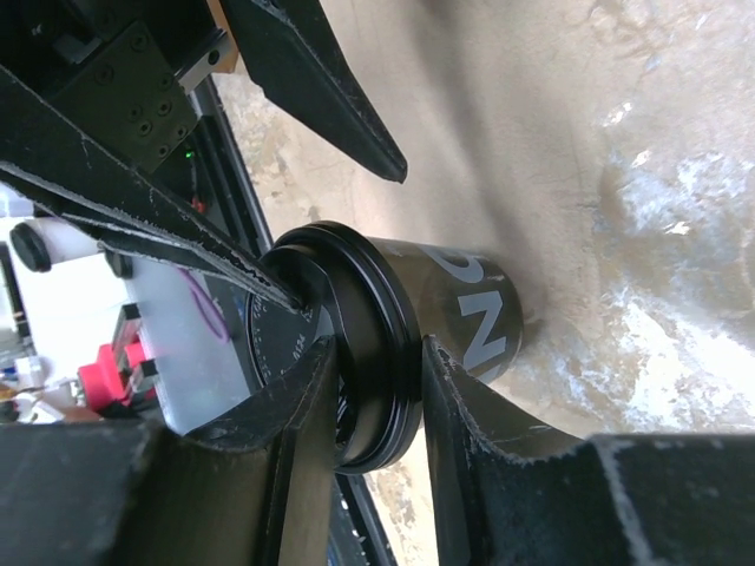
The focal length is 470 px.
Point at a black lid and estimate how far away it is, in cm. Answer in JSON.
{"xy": [27, 242], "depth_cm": 75.9}
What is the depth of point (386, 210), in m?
0.273
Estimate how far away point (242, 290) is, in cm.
44.6
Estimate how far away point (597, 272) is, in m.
0.183
